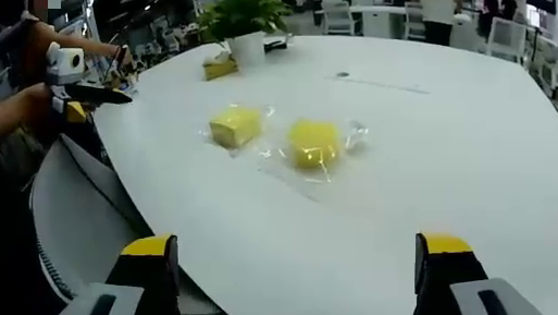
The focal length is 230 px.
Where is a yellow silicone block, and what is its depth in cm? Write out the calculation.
Location: (313, 141)
Endpoints: (289, 144), (338, 144)
Size in pixels = 338 − 289 = 49 px
True size ≈ 7.1 cm
Depth = focal length × true size / size in pixels = 230 × 7.1 / 49 = 33.3 cm
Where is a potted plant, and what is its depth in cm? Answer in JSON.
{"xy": [248, 12], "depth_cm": 75.7}
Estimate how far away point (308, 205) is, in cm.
28.0
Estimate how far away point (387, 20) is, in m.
2.587
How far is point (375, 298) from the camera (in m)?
0.167
